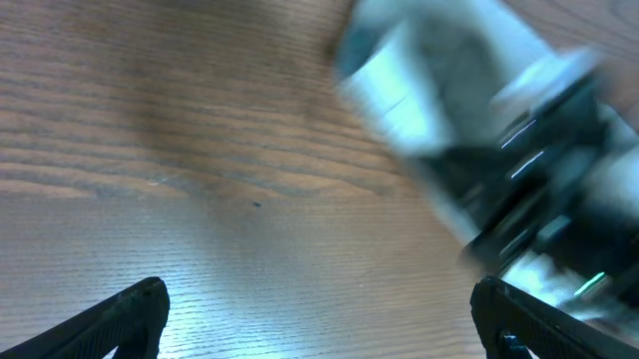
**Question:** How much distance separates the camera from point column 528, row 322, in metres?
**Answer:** 0.07 metres

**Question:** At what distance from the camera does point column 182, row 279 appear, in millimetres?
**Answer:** 241 millimetres

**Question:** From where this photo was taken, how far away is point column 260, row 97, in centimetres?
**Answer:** 26 centimetres

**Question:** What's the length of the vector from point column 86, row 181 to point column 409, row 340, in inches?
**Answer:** 12 inches

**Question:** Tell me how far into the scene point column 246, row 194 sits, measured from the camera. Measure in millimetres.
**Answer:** 259 millimetres

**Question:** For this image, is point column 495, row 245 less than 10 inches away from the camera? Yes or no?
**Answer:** Yes

